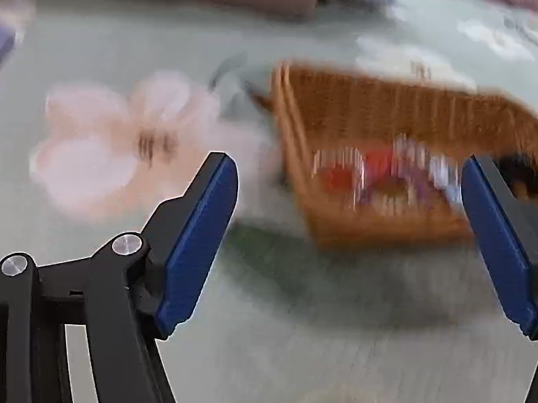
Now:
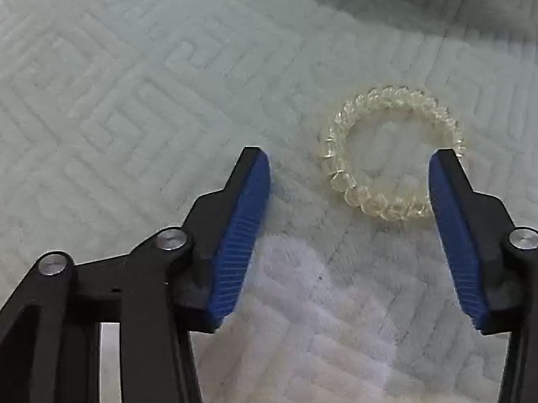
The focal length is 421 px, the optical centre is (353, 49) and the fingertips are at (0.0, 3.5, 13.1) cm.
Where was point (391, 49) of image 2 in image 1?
[337, 352]
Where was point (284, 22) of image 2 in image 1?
[251, 344]
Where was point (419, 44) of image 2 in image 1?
[358, 348]
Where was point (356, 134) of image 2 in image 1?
out of view
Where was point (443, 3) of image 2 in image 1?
[379, 301]
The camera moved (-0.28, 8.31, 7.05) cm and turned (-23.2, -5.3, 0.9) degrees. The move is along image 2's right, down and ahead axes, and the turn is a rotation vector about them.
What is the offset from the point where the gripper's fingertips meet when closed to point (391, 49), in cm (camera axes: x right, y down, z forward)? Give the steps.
Same point in image 1: (337, 352)
Lens distortion: too large to triangulate
Estimated depth ≈ 17.8 cm
Right of the camera = (x − centre x) × depth / focal length = (391 − 353) × 17.8 / 421 = 1.6 cm
Down from the camera = (y − centre y) × depth / focal length = (49 − 49) × 17.8 / 421 = 0.0 cm
Offset = (right, down, depth) − fingertips = (1.6, 0.0, 17.8) − (0.0, 3.5, 13.1) = (1.6, -3.5, 4.7) cm
Between the fingers? no
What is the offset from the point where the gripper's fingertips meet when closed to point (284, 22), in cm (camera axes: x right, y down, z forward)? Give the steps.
Same point in image 1: (251, 344)
Lens distortion: too large to triangulate
Estimated depth ≈ 17.4 cm
Right of the camera = (x − centre x) × depth / focal length = (284 − 353) × 17.4 / 421 = -2.9 cm
Down from the camera = (y − centre y) × depth / focal length = (22 − 49) × 17.4 / 421 = -1.1 cm
Offset = (right, down, depth) − fingertips = (-2.9, -1.1, 17.4) − (0.0, 3.5, 13.1) = (-2.9, -4.6, 4.3) cm
Between the fingers? no
